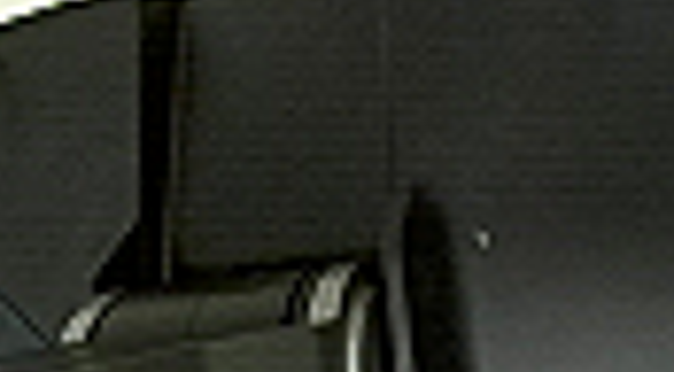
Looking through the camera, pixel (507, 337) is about 383 mm away.
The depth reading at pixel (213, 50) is 559 mm.
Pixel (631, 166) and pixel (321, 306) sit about 190 mm from each other.
